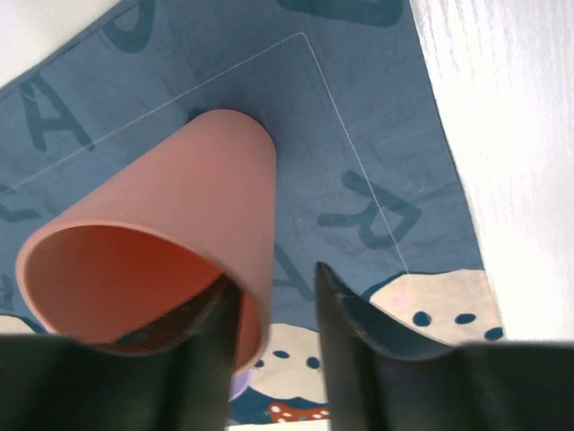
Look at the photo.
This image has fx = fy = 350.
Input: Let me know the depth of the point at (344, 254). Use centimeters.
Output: Approx. 25.3 cm
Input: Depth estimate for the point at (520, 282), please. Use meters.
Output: Approx. 0.244 m
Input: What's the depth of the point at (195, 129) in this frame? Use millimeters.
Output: Approx. 171 mm
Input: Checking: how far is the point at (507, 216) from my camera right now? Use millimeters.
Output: Approx. 217 mm
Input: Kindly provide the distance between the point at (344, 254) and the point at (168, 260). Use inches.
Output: Approx. 5.0 in
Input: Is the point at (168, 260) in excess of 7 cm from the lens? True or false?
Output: True
